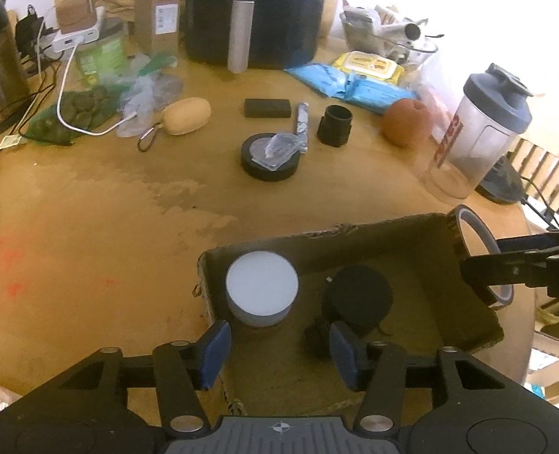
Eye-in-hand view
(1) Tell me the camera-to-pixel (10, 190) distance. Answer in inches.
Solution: 13.2 inches
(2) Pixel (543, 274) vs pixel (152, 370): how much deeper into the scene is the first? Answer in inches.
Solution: 1.7 inches
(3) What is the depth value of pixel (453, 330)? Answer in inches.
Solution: 10.7 inches
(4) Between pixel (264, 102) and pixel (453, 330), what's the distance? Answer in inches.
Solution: 15.5 inches
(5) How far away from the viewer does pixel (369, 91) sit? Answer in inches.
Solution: 19.3 inches
